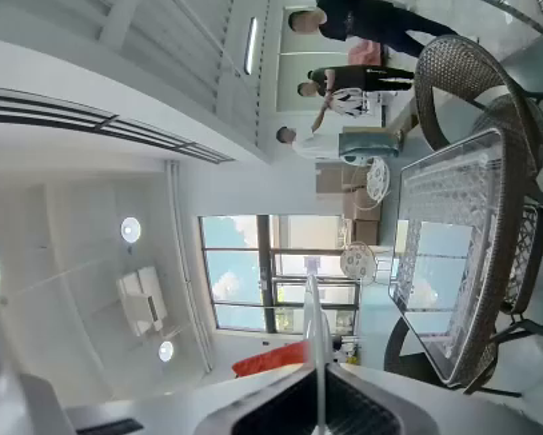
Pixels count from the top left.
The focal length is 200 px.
Ranking the point at [142, 323] and the point at [198, 214] by distance from the camera, which comes out farther? -> the point at [198, 214]
At what distance from the camera does the point at [302, 262] appear? -> about 483 centimeters
Estimate the distance between the camera and the point at [271, 255]. -> about 501 centimeters
Please report the distance between the lens and the point at [240, 227]. -> about 515 centimeters
Depth reading at the point at [274, 164]? -> about 460 centimeters
Quick one: depth of the point at [290, 102]? -> about 451 centimeters
